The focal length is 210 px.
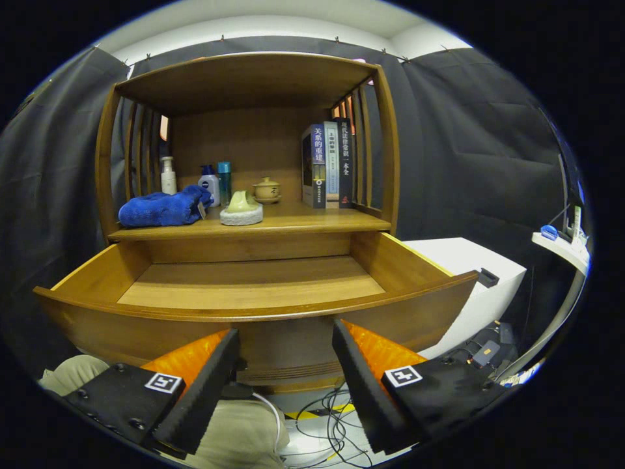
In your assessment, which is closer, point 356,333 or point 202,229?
point 356,333

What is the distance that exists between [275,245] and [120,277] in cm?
35.1

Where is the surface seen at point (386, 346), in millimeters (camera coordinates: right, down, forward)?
(45, 72, 100)

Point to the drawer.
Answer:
[250, 293]

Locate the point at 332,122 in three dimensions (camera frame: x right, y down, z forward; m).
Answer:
(0.061, -0.322, 0.469)

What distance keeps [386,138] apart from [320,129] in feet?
0.634

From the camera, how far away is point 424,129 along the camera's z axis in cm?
94.6

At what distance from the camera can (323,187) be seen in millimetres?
522

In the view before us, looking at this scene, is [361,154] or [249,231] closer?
[249,231]

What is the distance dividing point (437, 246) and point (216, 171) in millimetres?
839

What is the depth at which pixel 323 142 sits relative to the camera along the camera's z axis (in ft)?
1.585

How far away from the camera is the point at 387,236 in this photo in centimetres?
36.1

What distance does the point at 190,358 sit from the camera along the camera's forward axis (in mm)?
81

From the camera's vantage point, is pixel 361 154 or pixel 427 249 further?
pixel 427 249

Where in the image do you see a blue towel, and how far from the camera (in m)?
(162, 209), 0.319 m

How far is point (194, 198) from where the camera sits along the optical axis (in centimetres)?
36.7

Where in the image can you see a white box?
[478,281]

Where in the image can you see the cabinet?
[250,71]

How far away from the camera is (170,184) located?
50.2cm

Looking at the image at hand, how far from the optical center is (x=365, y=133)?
0.422m

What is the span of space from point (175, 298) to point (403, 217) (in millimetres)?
1123

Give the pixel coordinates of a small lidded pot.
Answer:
[266,190]
